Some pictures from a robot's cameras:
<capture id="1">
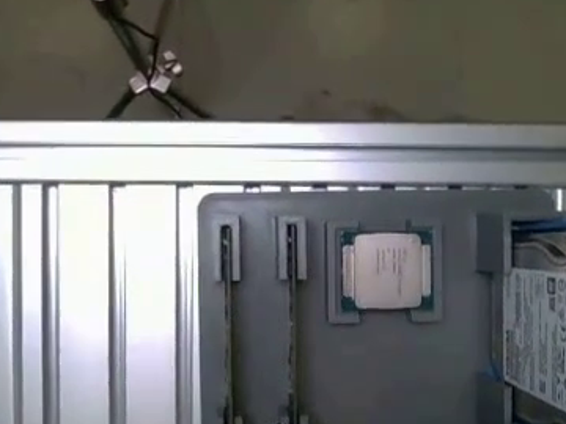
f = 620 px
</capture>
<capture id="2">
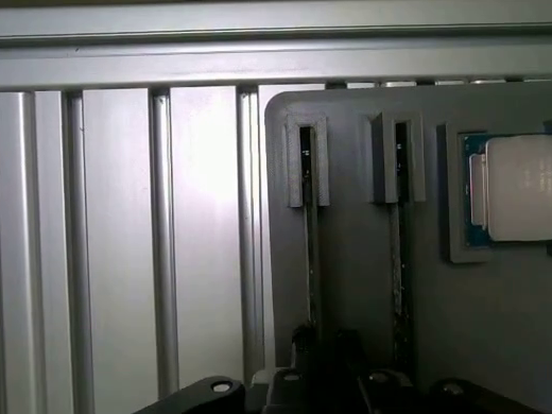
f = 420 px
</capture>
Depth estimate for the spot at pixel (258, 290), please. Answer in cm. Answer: ~19.0 cm
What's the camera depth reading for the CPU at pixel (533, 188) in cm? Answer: ~16.2 cm
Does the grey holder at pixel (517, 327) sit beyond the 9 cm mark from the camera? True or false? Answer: true
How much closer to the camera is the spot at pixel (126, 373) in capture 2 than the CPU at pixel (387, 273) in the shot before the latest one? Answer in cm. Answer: 15.5 cm
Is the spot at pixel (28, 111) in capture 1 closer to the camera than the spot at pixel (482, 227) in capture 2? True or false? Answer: false
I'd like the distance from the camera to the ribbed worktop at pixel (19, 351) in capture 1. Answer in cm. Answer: ~34.8 cm
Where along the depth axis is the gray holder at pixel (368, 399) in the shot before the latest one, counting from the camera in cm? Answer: ~35.2 cm
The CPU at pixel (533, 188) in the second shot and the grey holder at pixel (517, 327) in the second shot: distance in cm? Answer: ~6.0 cm
